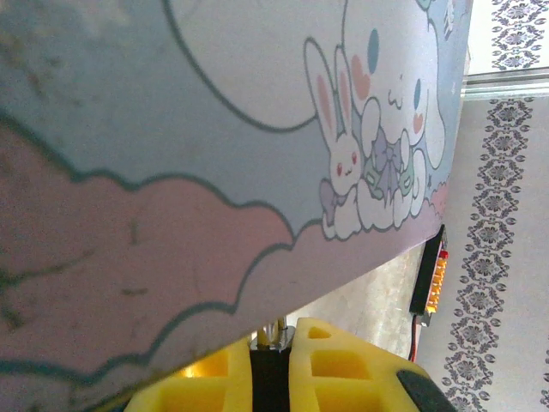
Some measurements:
[request] What is the Euclidean distance between the surface at (486,170) and the padlock near (270,381) in m? No need to be exact. Answer in a sentence.
[reply] The estimated distance from the padlock near (270,381) to the surface at (486,170) is 0.71 meters.
[request] Could you estimate how far the padlock near (270,381) is from the camera in m? No need to be exact. Answer in a sentence.
[reply] The z-distance from the camera to the padlock near (270,381) is 0.07 meters.
[request] Can you see whether the surface at (530,318) or the surface at (390,287) is farther from the camera? Answer in a sentence.
[reply] As for the surface at (530,318) and the surface at (390,287), the farther away is the surface at (530,318).
[request] How far from the camera would you say the surface at (486,170) is in m? No need to be exact. Answer in a sentence.
[reply] From where the picture was taken, the surface at (486,170) is about 0.64 meters away.
[request] Camera-to-surface at (494,47) range in m? No need to be exact. Answer in a sentence.
[reply] The surface at (494,47) sits 0.59 meters from the camera.
